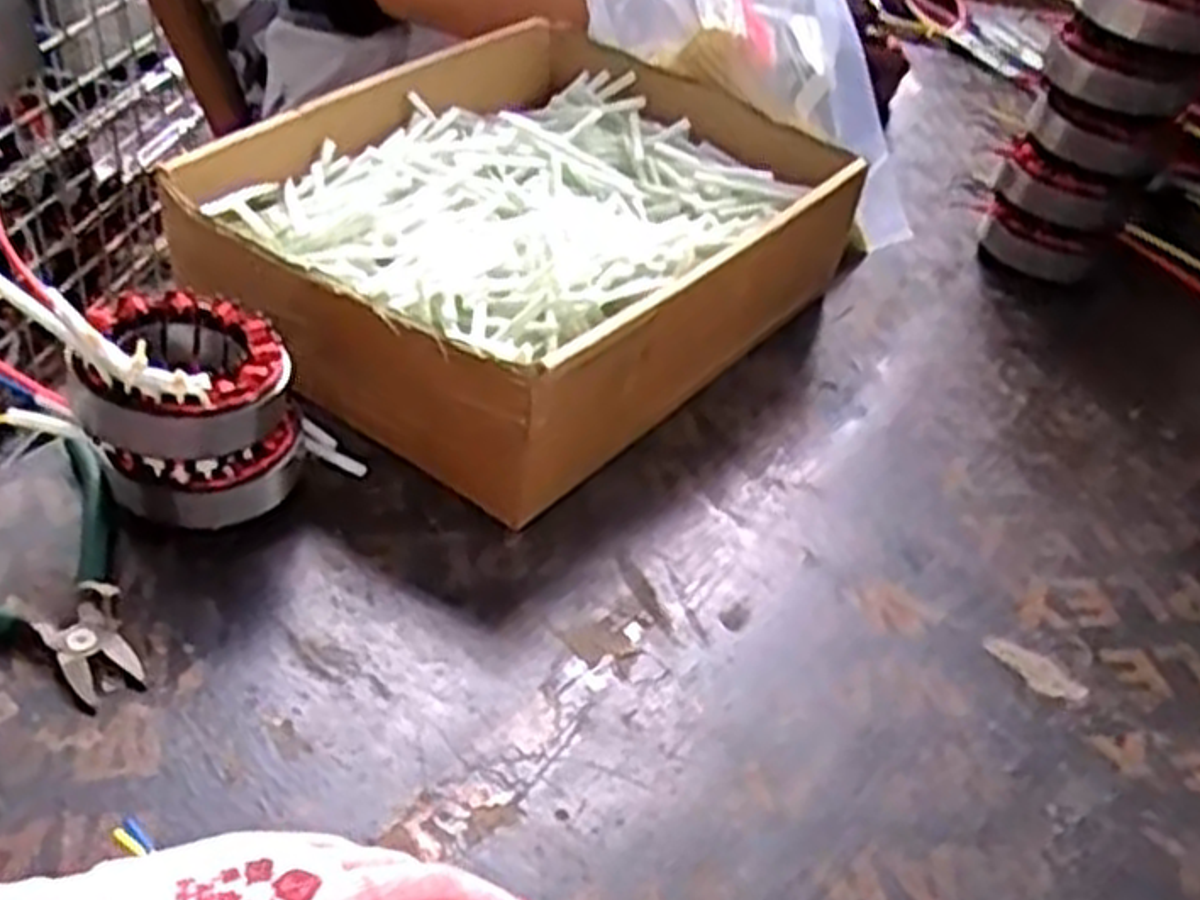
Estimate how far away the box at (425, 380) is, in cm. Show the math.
Endpoints: (156, 177), (862, 164)
Actual span ~ 38.8 cm
Apparent span = sqrt((862 - 156)**2 + (177 - 164)**2) = 706 px
Focal length ~ 1200 px
Depth = focal length * actual span / apparent span = 1200 * 38.8 / 706 = 65.9 cm
